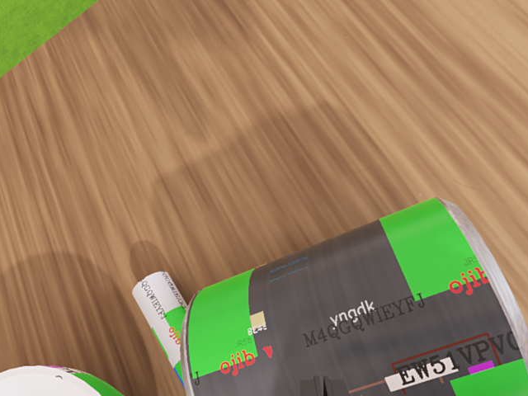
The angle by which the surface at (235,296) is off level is 39°.
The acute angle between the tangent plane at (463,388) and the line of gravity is 47°.
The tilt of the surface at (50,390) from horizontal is 55°.
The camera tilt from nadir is 25°.
